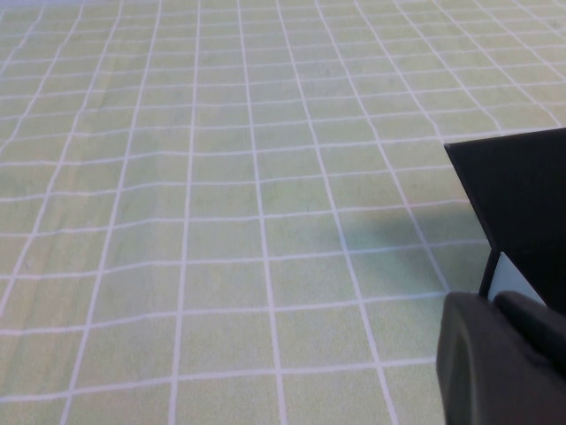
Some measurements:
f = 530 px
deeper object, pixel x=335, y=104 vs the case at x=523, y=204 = pixel x=335, y=104
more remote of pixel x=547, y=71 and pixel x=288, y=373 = pixel x=547, y=71
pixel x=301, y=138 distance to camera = 43.2 centimetres
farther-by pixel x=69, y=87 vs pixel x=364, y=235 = 19.0 centimetres
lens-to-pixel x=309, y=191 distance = 37.7 centimetres
